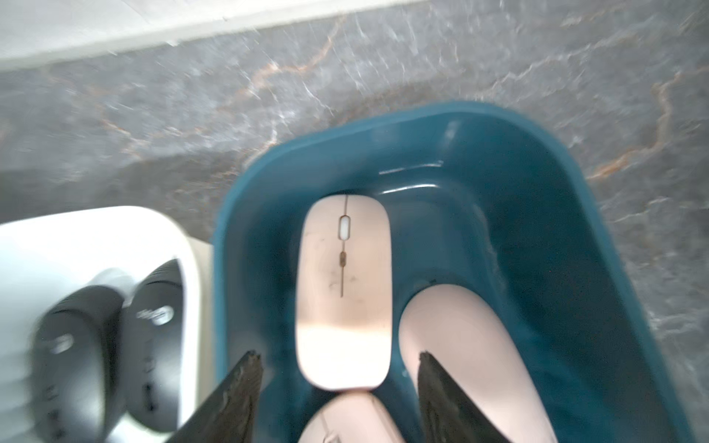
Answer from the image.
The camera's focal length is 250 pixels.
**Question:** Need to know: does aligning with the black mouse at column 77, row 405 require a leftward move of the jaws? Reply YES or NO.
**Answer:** YES

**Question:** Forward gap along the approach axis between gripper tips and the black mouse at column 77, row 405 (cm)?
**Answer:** About 2.3 cm along the axis.

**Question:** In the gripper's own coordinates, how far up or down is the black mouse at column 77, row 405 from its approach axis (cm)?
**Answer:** You need 7.1 cm down.

